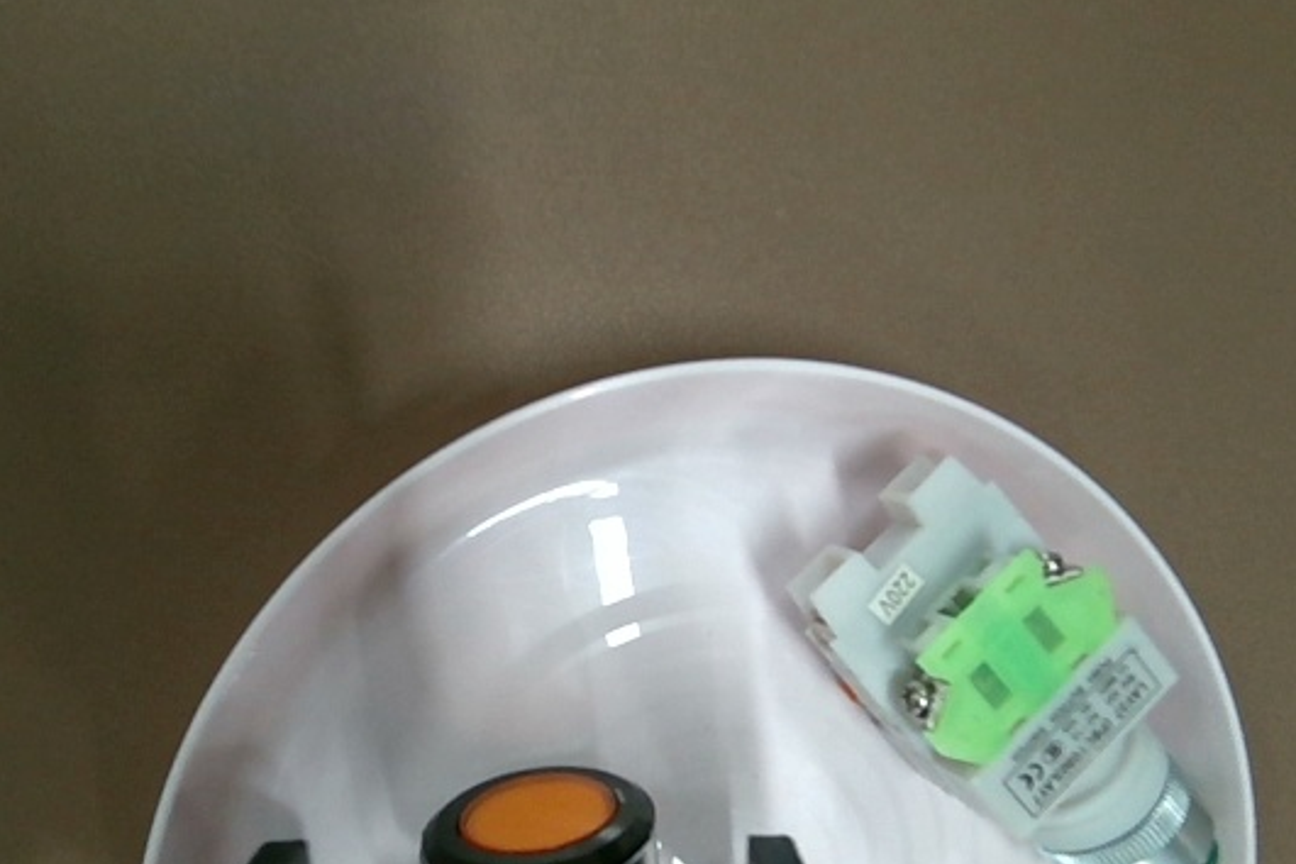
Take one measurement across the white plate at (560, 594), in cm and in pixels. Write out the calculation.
Actual size ≈ 16.6 cm
Opposite edges: (181, 747), (1235, 719)
Apparent size = √((1235 − 181)² + (747 − 719)²) = 1054 px
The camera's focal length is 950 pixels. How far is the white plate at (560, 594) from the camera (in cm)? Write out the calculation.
Depth = focal length × actual size ÷ apparent size = 950 × 16.6 ÷ 1054 = 15.0 cm
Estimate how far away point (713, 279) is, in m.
0.153
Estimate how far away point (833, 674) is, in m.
0.163
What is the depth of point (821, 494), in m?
0.156
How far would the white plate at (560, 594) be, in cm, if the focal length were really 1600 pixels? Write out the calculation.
Depth = focal length × actual size ÷ apparent size = 1600 × 16.6 ÷ 1054 = 25.2 cm
